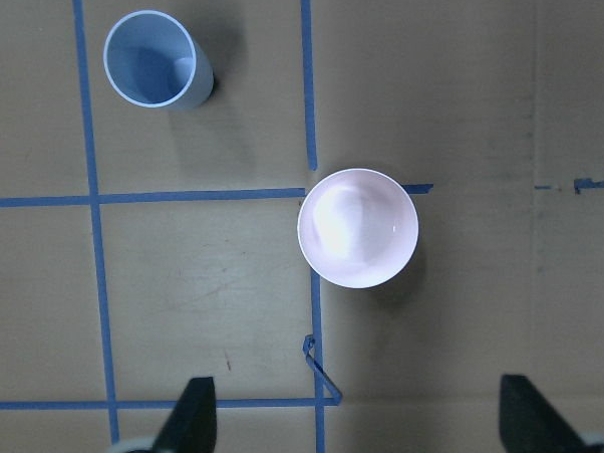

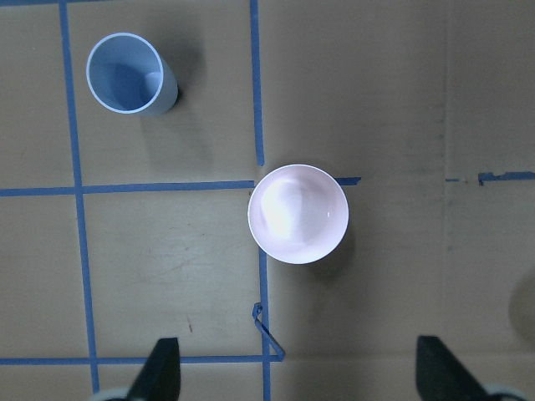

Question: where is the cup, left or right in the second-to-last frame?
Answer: Left.

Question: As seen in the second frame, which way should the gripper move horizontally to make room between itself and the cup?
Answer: Right.

